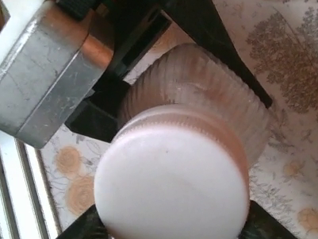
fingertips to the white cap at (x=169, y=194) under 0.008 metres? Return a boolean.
false
